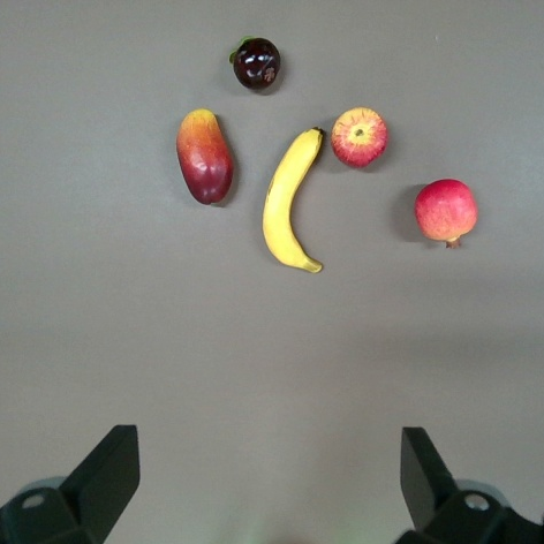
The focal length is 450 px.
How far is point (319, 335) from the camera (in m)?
0.651
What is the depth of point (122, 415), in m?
0.691
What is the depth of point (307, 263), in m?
0.617
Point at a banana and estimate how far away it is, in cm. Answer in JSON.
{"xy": [282, 242], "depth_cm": 59.9}
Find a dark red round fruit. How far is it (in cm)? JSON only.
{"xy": [256, 58], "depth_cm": 55.0}
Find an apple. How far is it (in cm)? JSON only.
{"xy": [359, 137], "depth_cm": 54.4}
